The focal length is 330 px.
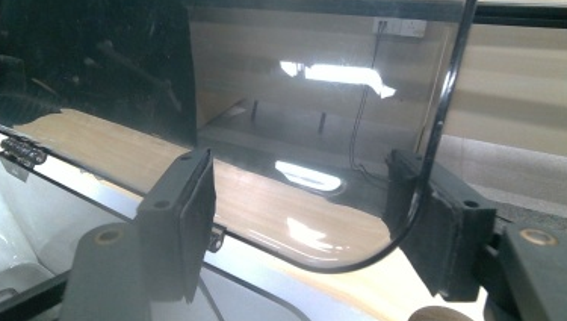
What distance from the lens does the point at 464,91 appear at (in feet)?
3.734

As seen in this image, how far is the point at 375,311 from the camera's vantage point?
214 millimetres

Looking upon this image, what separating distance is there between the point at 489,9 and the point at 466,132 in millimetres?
604

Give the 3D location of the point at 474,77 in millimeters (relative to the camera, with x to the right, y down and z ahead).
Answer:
(634, -275, 1104)

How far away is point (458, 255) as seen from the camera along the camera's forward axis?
0.064 meters

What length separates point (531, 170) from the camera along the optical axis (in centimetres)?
123.2

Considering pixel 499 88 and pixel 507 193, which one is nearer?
pixel 499 88

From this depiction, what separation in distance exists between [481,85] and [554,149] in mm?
313

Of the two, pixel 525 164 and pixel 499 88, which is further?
pixel 525 164

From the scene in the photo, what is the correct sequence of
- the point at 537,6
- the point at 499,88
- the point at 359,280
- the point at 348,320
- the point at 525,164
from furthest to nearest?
the point at 525,164
the point at 499,88
the point at 537,6
the point at 359,280
the point at 348,320

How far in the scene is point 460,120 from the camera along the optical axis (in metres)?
1.195

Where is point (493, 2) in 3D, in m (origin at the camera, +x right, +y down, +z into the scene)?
(0.439, -0.331, 0.689)

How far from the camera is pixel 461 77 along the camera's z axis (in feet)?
3.682

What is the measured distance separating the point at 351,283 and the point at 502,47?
43.66 inches

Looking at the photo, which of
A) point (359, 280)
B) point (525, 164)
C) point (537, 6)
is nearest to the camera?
point (359, 280)

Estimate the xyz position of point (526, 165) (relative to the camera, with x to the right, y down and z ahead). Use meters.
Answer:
(0.896, 0.019, 1.233)

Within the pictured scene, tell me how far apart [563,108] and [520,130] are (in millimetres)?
126

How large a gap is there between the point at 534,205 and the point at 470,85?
55.5 cm

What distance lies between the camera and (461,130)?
3.971ft

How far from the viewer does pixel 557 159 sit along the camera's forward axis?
1171 mm

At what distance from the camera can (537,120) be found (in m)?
1.083
